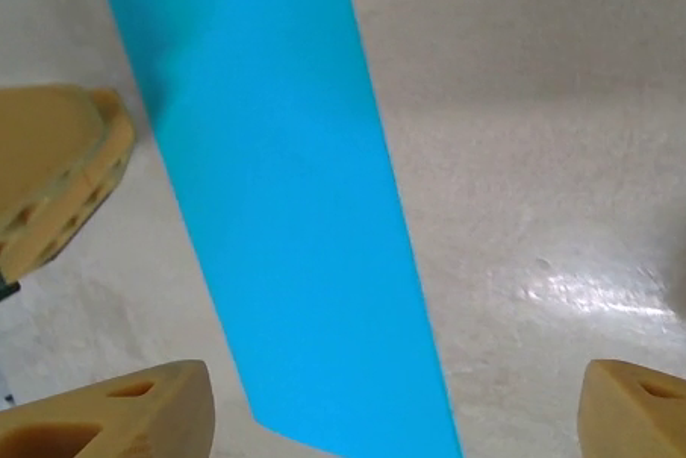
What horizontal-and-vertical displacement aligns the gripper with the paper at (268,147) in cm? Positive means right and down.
[-3.5, -0.6]
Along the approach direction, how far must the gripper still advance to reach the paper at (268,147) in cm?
7.8
